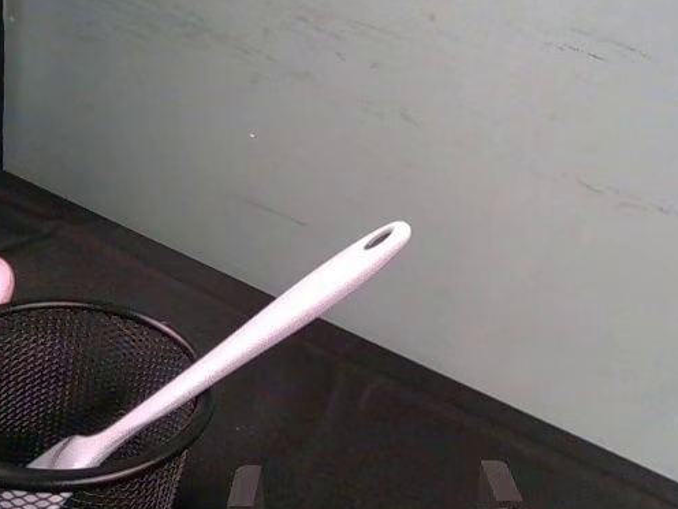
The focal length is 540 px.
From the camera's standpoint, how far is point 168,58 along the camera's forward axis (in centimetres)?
74.0

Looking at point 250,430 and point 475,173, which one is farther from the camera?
point 475,173

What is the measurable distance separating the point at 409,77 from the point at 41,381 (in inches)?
21.67

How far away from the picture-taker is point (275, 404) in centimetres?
35.2

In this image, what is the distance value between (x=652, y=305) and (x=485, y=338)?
0.675ft

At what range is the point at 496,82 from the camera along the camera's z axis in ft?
2.068

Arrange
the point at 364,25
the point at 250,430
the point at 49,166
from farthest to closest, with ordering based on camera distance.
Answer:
the point at 49,166 > the point at 364,25 > the point at 250,430

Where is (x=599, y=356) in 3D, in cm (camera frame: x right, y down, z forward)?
(33.9, 13.3, 69.4)

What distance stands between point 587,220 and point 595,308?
115 millimetres

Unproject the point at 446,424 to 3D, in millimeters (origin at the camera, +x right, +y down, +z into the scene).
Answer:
(77, 122, 379)

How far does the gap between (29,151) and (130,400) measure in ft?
2.529

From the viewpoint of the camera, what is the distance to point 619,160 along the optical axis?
24.29 inches

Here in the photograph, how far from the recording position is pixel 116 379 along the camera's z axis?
233mm

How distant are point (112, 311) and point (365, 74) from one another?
0.526m

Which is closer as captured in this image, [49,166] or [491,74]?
[491,74]

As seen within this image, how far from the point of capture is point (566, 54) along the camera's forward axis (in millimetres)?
601

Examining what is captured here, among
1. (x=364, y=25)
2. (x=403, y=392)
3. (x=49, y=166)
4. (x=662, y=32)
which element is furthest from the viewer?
(x=49, y=166)

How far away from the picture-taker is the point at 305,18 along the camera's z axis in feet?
2.205

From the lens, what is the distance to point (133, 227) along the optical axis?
0.842 meters

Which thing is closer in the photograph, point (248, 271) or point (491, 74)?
point (491, 74)

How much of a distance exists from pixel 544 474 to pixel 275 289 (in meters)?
0.510

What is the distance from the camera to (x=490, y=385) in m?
0.755

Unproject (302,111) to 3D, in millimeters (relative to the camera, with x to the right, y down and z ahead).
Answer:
(-47, -185, 708)
